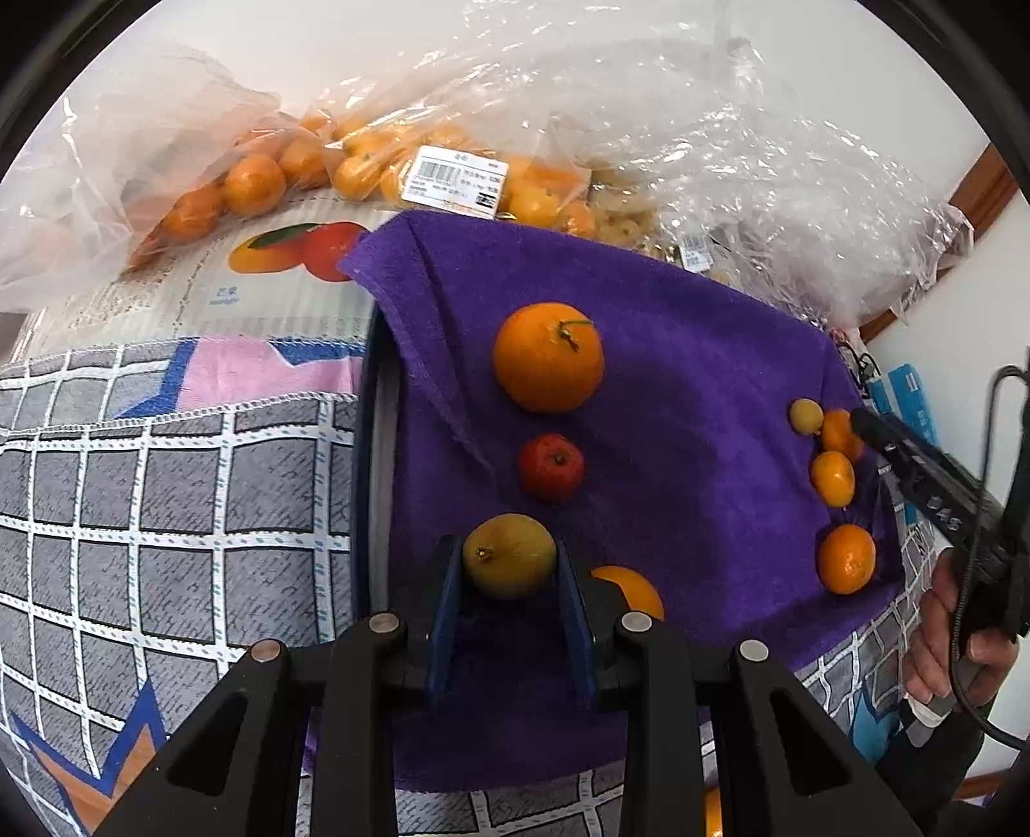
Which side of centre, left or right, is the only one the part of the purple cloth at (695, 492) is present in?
right
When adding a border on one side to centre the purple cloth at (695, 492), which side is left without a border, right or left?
left
